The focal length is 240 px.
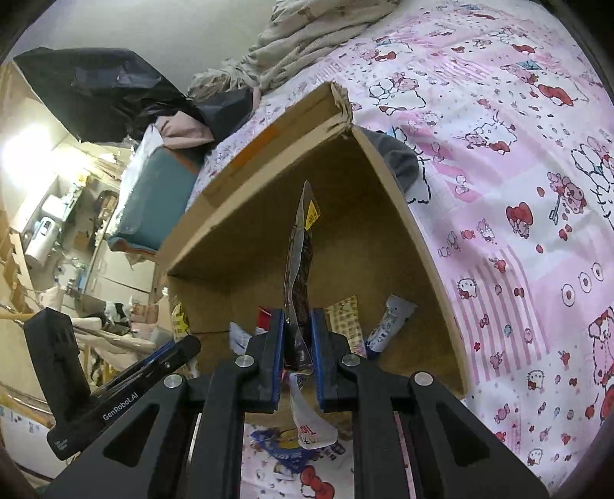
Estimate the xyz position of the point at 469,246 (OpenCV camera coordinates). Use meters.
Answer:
(0.152, -0.008, 0.169)

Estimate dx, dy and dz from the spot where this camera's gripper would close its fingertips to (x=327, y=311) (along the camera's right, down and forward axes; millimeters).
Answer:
(30, 22, 110)

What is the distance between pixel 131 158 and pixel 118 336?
1.14 metres

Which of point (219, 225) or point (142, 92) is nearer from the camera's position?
point (219, 225)

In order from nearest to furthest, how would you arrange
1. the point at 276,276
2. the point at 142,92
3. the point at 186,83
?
the point at 276,276
the point at 142,92
the point at 186,83

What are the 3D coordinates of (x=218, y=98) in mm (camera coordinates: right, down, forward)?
(-313, -629, 756)

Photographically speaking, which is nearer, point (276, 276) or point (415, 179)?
point (415, 179)

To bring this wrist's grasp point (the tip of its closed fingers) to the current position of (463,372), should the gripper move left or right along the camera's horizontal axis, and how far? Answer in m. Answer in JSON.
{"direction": "right", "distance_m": 0.082}

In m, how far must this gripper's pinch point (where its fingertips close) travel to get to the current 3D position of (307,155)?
0.11

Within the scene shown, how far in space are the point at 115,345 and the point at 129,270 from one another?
1361 millimetres

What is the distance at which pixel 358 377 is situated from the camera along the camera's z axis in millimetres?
69

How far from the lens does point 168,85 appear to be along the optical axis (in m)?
0.76

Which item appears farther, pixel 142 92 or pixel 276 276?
pixel 142 92

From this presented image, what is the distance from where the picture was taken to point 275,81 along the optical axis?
0.69 m

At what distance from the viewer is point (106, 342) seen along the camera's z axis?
3.451 feet

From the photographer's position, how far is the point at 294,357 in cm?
10.5

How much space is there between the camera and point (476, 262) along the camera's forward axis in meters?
0.16

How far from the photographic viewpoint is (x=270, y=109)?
0.64m

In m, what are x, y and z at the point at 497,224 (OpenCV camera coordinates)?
(0.177, -0.028, 0.152)

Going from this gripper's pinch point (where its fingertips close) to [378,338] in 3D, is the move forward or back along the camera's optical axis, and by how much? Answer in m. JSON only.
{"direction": "forward", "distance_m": 0.063}

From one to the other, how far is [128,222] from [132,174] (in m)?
0.47

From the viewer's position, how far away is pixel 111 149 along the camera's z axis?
2244 mm

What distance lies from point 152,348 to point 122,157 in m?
2.61

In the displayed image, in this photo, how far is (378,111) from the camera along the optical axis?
29.6 centimetres

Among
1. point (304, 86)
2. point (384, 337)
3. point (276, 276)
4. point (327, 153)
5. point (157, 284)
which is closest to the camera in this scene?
point (327, 153)

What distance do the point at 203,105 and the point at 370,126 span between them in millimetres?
732

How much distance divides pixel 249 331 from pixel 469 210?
11.85 inches
